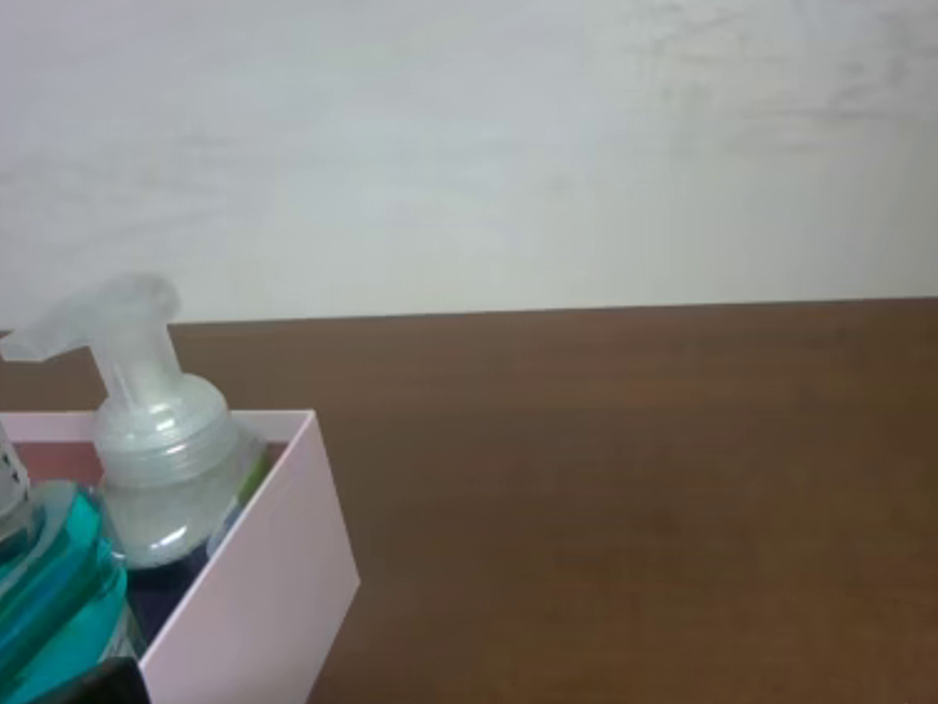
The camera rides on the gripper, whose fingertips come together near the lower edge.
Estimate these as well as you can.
1. Would the gripper still be short of the mouthwash bottle seen at x=1, y=618 after advancing 0.05m in the direction it points? Write 1 for yes and 0 for no.
1
2. What is the lateral distance, with direction, from the gripper tips to the mouthwash bottle seen at x=1, y=618, in meters?
Left: 0.119m
